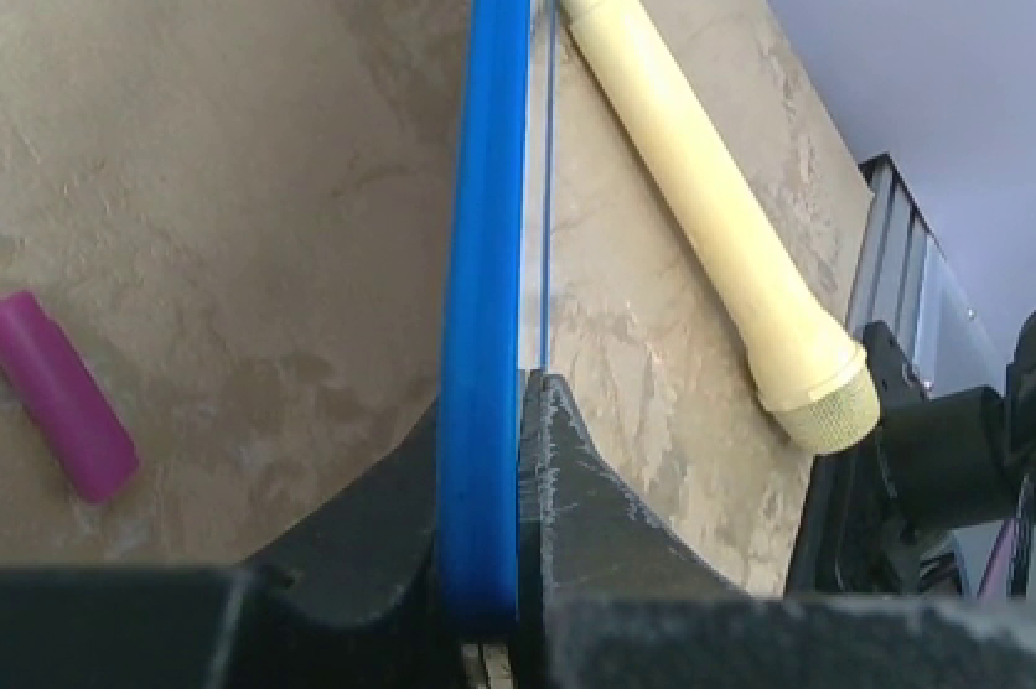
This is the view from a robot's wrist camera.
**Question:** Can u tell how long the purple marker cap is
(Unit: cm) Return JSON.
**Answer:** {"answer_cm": 4.2}

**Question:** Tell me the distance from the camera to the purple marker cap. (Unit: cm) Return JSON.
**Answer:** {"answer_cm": 17.9}

